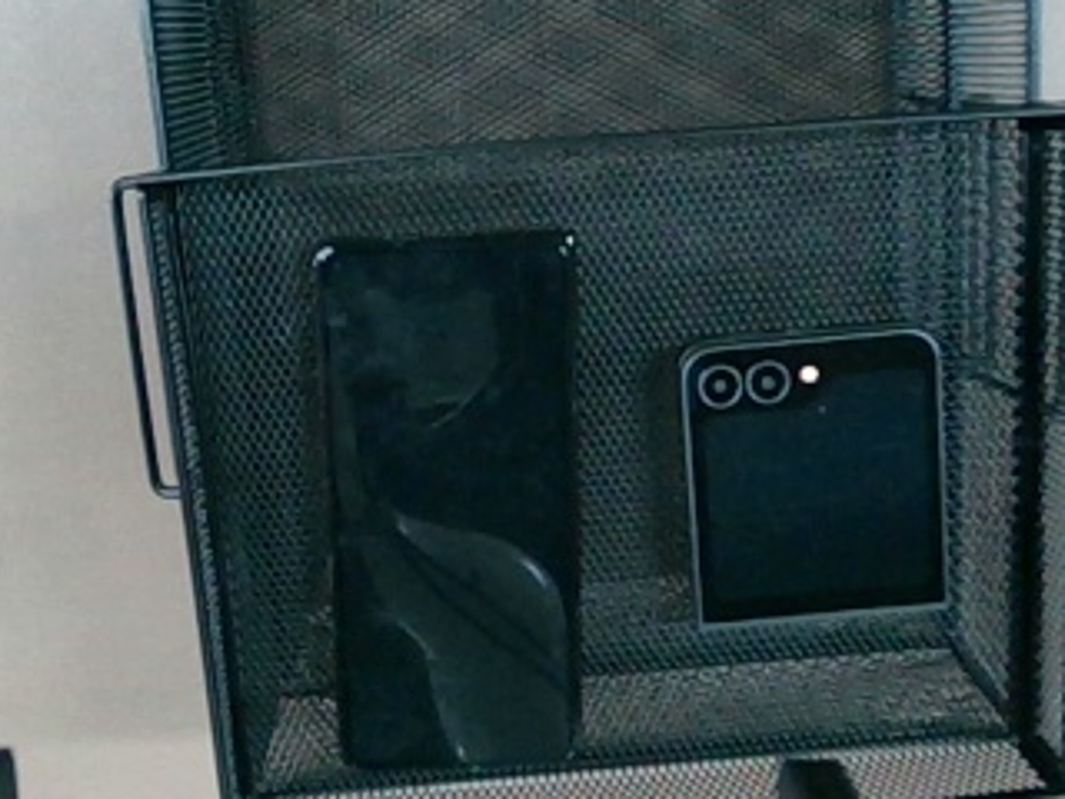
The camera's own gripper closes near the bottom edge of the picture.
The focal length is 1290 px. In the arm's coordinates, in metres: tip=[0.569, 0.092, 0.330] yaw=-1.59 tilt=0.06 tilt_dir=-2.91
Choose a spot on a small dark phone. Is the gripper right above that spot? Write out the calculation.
Small dark phone: at (444, 331)
Spot straight below the gripper: (437, 420)
Gap right in the image: about 0.002 m
Gap up in the image: about 0.025 m
Image right, in the arm's axes = (cos(yaw), sin(yaw)) = (cos(-1.59), sin(-1.59)) = (-0.019, -1.000)
Image up, in the arm's axes = (-sin(yaw), cos(yaw)) = (1.000, -0.019)
Move = gap right * image right + gap up * image up = 0.002 * (-0.019, -1.000) + 0.025 * (1.000, -0.019) = (0.025, -0.002) m
New position = tip + move = (0.569, 0.092) + (0.025, -0.002) = (0.594, 0.090) m
Length of the move = sqrt(0.025^2 + (-0.002)^2) = 0.025 m
Lined up (within 0.02 m)? 0.025 >= 0.02, so no
